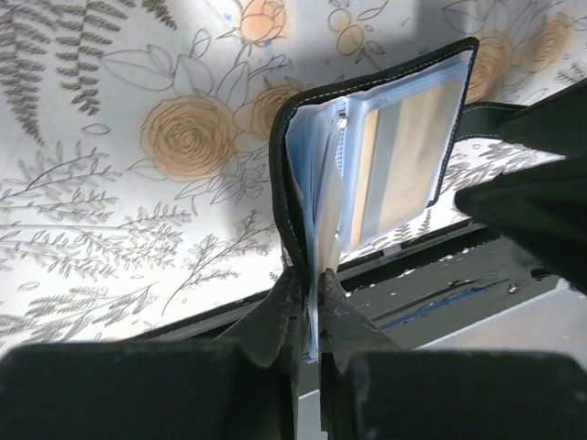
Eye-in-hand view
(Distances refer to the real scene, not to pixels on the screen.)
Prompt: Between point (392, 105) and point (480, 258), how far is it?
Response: 20.1 cm.

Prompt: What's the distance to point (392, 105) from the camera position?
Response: 16.2 cm.

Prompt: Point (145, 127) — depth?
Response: 16.3 cm.

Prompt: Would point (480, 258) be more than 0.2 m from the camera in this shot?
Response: Yes.

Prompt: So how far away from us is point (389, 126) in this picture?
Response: 16.8 cm.

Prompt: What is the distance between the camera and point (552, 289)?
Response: 39.1 cm.

